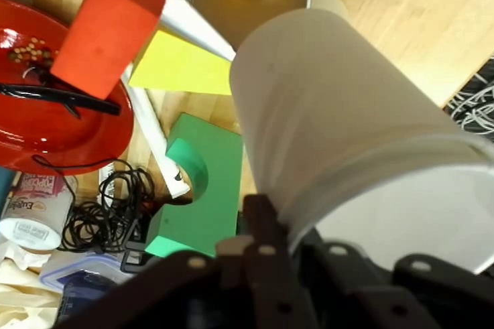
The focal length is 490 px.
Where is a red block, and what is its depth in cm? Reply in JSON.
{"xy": [113, 27], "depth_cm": 25.4}
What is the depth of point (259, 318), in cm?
9.2
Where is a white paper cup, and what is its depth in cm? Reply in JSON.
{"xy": [375, 174], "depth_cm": 12.8}
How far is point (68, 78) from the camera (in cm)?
28.7
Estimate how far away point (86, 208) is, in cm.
66.5
